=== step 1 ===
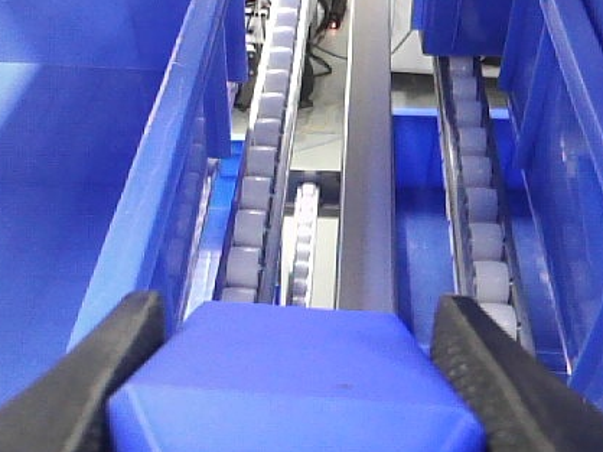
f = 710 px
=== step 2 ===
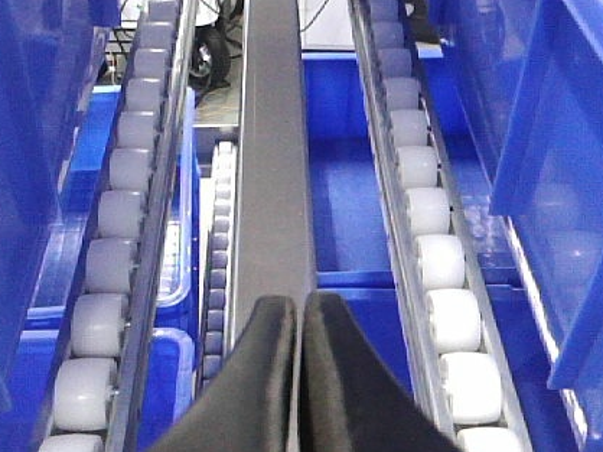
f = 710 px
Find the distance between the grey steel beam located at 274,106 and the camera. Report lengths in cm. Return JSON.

{"estimate_cm": 42.0}

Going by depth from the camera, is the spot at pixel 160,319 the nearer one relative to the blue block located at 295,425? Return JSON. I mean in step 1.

{"estimate": false}

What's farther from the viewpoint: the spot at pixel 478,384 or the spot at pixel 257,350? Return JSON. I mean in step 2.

{"estimate": "spot at pixel 478,384"}

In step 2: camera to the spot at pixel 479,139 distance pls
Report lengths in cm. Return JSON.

{"estimate_cm": 42.0}

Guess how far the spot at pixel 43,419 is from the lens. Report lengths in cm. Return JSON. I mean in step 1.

{"estimate_cm": 8.0}

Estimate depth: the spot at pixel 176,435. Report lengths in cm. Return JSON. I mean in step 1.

{"estimate_cm": 7.9}

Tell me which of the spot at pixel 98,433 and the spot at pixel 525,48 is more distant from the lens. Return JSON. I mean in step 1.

{"estimate": "spot at pixel 525,48"}

